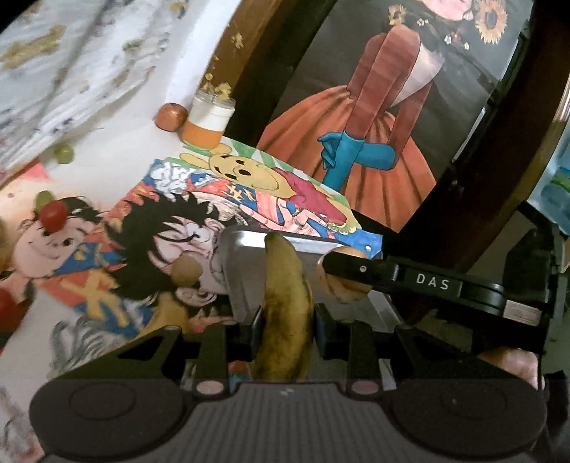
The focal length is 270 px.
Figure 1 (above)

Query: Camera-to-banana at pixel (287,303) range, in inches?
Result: approx. 5.2 inches
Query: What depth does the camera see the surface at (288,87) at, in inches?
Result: approx. 26.1 inches
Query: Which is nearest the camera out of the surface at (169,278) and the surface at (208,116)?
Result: the surface at (169,278)
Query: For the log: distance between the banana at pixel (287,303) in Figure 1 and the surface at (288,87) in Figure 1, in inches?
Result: approx. 28.4 inches
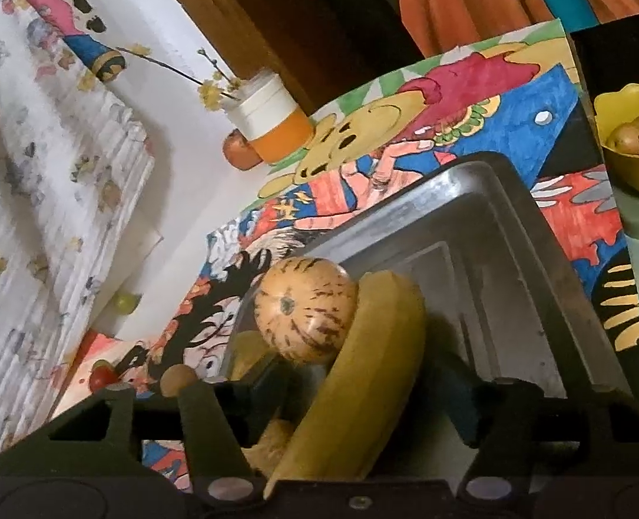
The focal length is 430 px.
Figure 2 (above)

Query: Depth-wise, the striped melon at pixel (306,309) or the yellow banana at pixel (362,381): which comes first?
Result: the yellow banana
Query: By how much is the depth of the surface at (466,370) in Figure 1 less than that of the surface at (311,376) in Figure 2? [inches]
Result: 6.2 inches
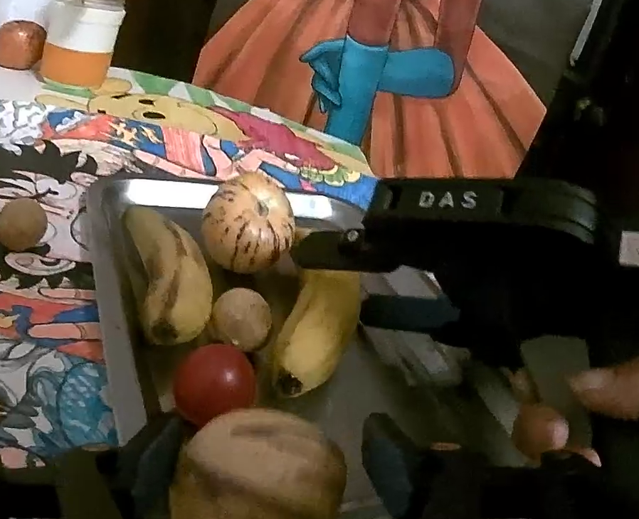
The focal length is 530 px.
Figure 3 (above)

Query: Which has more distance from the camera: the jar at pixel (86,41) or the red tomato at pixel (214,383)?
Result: the jar
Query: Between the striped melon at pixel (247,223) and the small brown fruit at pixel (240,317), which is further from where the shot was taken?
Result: the striped melon
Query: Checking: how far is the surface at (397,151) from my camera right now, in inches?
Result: approx. 35.3 inches
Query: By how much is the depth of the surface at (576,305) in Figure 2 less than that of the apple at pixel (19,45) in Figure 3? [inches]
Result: 14.1 inches
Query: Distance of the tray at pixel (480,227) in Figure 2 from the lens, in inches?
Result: approx. 8.5 inches
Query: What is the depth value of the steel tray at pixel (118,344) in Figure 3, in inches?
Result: approx. 7.6 inches
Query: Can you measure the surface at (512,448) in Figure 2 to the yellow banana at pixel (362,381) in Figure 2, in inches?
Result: approx. 3.8 inches
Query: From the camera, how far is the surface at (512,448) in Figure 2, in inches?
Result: approx. 2.5 inches
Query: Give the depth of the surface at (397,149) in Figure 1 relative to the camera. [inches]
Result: approx. 29.5 inches
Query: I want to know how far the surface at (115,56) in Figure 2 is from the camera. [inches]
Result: approx. 20.3 inches
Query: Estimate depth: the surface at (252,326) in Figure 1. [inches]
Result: approx. 4.3 inches
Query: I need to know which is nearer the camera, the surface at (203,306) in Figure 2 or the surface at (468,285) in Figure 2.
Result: the surface at (468,285) in Figure 2
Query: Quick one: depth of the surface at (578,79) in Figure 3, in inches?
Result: approx. 33.2 inches
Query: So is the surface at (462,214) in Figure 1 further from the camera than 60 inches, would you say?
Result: no
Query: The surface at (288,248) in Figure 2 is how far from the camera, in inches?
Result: approx. 13.7 inches
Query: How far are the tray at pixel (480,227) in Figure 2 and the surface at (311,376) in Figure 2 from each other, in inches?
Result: approx. 4.5 inches
